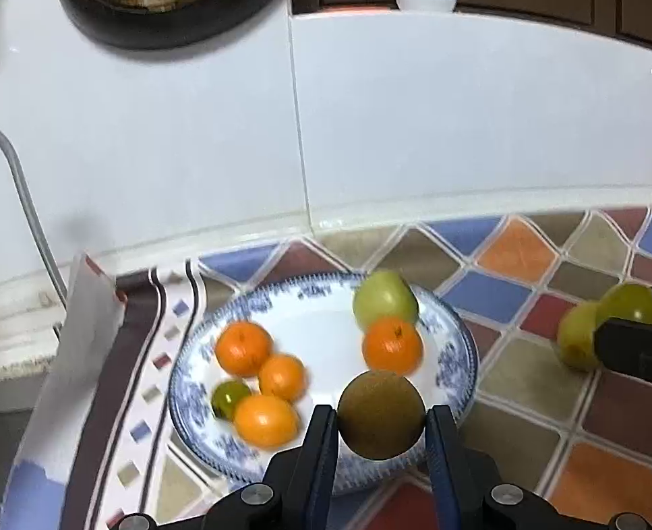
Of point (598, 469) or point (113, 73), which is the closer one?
point (598, 469)

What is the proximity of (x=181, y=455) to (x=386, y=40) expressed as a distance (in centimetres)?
36.3

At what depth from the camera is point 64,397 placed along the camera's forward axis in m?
0.263

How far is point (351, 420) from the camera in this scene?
110 mm

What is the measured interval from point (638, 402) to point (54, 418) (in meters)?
0.425

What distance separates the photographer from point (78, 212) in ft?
1.195

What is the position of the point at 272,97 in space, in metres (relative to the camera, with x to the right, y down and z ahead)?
(-0.050, -0.148, 0.344)

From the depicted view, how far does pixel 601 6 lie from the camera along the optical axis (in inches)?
14.49

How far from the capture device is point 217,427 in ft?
0.793

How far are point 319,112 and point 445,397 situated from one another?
26.0 cm

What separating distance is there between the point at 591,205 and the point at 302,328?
35.8cm

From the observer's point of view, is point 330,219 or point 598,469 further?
point 330,219

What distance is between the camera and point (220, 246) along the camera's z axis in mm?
392

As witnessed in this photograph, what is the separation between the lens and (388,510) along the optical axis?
18.7 cm

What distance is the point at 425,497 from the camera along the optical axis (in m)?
0.191

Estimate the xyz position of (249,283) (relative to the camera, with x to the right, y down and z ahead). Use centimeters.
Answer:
(-7.2, 1.6, 38.5)

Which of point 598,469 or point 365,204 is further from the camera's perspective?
point 365,204

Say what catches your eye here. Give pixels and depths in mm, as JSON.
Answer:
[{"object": "plate", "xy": [456, 338], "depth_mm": 284}]
